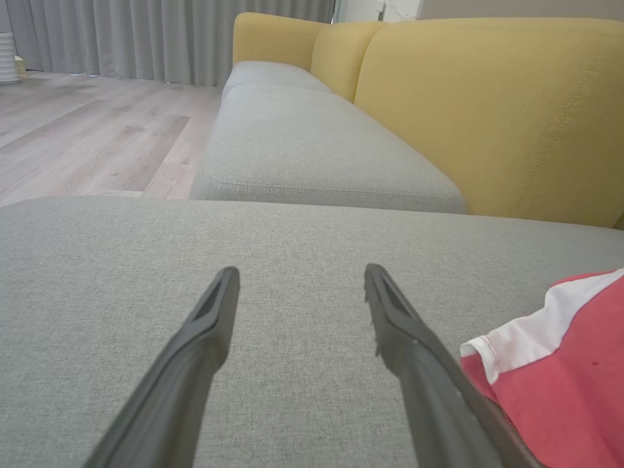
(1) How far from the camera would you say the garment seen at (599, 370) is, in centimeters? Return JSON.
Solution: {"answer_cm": 20.1}
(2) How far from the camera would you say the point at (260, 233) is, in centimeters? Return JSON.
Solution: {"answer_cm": 34.5}
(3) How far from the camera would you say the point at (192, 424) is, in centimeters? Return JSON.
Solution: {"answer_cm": 6.6}
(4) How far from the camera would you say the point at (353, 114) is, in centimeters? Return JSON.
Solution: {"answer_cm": 108.9}
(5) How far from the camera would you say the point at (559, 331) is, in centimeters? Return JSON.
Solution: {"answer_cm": 23.7}
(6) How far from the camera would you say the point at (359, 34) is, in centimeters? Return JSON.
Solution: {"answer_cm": 155.9}
